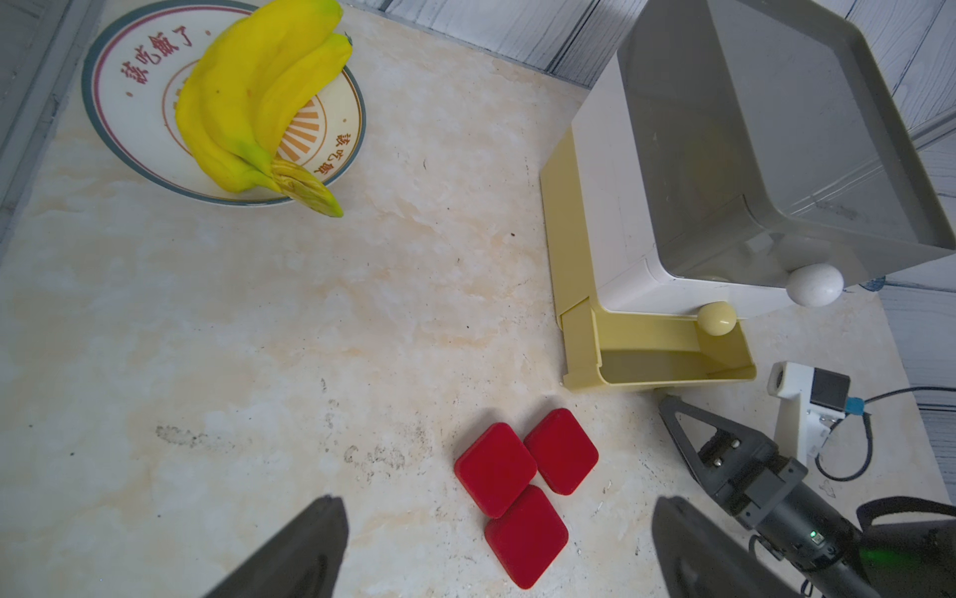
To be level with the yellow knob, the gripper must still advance 19.1 cm.
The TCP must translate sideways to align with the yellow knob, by 19.3 cm to the right.
